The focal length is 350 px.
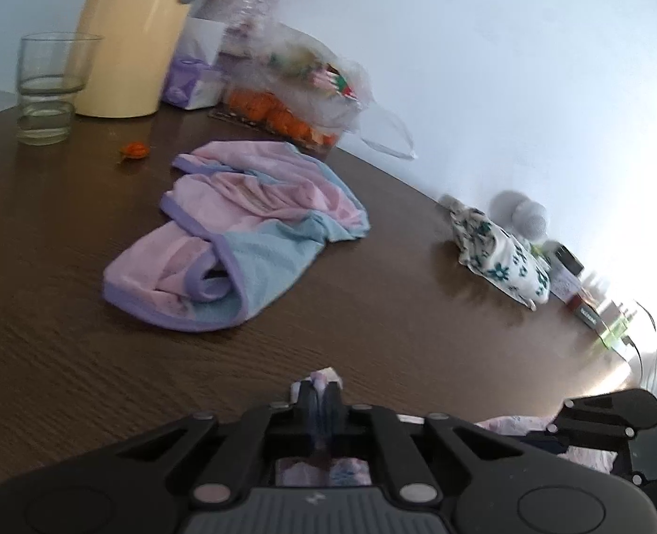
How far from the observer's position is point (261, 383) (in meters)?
0.17

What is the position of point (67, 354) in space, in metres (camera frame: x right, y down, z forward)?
(-0.124, 0.038, 0.128)

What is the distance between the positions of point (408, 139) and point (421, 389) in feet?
1.39

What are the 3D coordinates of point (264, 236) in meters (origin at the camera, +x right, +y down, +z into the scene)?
(-0.046, -0.023, 0.254)

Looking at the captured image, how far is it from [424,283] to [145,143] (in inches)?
13.07

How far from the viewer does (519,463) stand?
0.06 meters

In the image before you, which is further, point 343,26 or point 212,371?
point 343,26

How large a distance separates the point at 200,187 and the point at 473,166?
22.21 inches

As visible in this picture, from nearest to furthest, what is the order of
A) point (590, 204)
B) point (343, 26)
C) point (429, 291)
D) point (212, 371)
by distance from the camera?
point (212, 371)
point (429, 291)
point (343, 26)
point (590, 204)

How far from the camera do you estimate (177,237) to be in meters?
0.21

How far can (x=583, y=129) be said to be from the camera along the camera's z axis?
562 mm

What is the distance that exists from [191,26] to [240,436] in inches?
21.37

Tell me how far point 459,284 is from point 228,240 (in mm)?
290

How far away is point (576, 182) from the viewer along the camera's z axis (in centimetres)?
62.3

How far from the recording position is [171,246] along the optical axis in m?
0.20

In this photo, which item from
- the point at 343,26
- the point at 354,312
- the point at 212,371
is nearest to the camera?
the point at 212,371

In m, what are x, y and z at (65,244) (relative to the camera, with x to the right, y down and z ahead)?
(-0.165, -0.020, 0.176)

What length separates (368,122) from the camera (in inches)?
21.02

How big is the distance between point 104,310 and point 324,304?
0.15m

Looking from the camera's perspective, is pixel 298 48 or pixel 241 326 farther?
pixel 298 48

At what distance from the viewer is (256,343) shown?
193 mm

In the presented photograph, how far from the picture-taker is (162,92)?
1.410 feet

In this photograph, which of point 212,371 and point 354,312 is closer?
point 212,371
